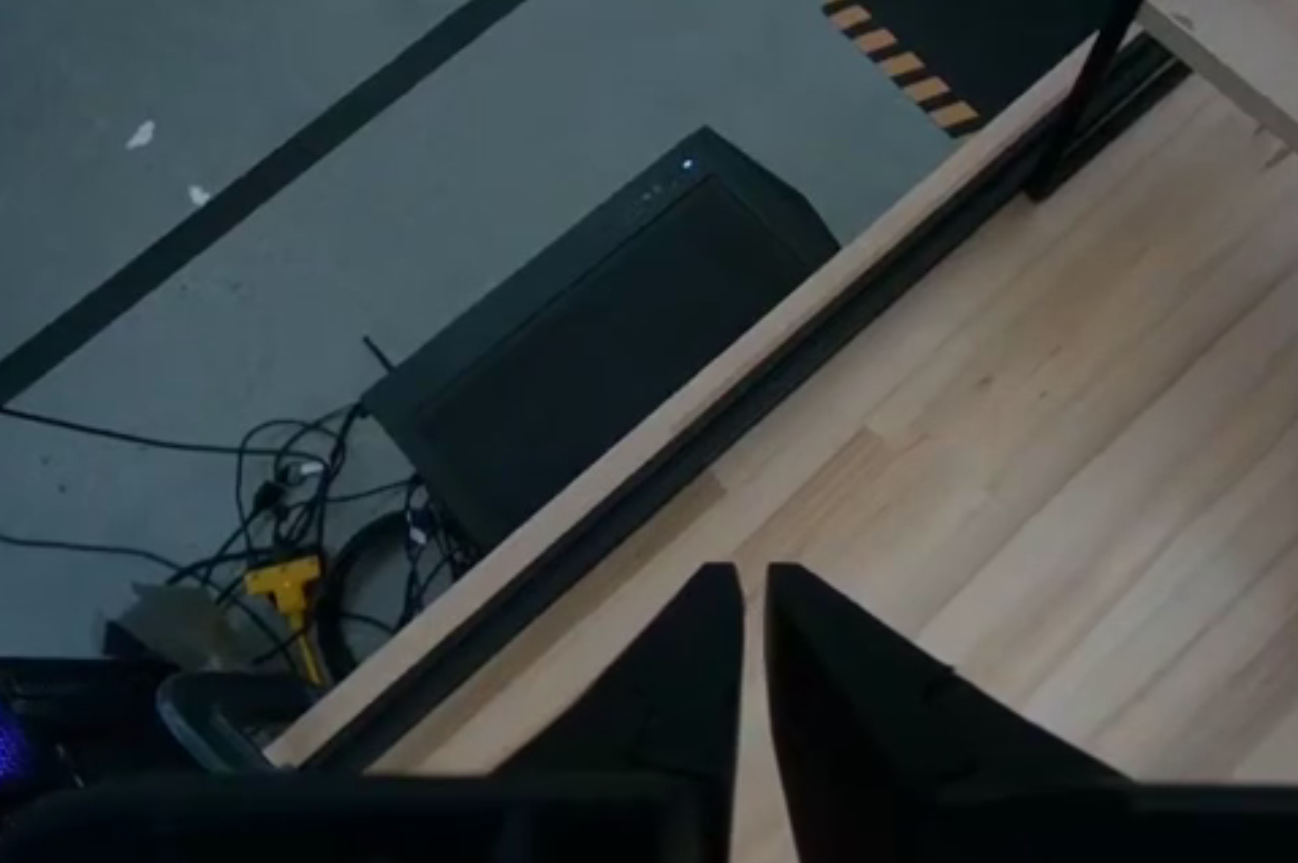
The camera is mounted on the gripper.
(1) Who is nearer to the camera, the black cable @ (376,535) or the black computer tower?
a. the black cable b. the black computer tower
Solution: b
